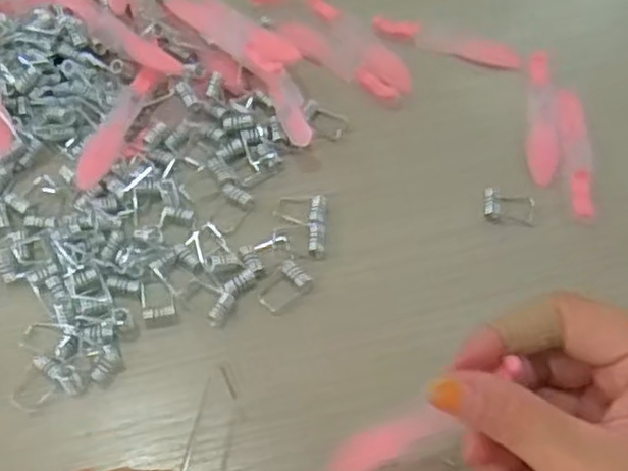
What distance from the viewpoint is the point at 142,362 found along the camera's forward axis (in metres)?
0.30

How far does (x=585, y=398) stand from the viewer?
25.6 cm

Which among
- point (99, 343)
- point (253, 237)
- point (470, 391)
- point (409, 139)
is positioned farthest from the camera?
point (409, 139)

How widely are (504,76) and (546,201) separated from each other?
78 mm

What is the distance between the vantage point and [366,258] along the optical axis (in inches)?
13.17

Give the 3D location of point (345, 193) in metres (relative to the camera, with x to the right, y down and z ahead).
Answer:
(0.014, -0.019, 0.352)

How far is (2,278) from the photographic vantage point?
31.7 cm

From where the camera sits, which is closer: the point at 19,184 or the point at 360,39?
the point at 19,184

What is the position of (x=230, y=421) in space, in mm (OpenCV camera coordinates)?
(-33, 74, 295)

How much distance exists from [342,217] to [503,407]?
0.14m

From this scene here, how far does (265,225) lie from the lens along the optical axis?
338 millimetres

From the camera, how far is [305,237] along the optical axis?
0.33 metres

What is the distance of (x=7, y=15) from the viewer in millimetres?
384

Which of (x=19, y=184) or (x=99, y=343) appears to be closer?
(x=99, y=343)

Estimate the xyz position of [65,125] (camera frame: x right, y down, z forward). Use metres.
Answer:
(-0.118, -0.052, 0.354)

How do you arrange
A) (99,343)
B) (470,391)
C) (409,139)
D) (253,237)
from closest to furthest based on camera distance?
(470,391) < (99,343) < (253,237) < (409,139)

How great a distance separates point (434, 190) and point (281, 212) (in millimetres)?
74

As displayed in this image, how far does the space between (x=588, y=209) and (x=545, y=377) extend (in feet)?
0.38

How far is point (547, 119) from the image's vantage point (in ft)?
1.23

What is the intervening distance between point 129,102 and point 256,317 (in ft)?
0.40

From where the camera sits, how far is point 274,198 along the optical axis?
347 mm

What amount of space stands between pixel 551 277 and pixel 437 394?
113 millimetres

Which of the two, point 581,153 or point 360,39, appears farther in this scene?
point 360,39
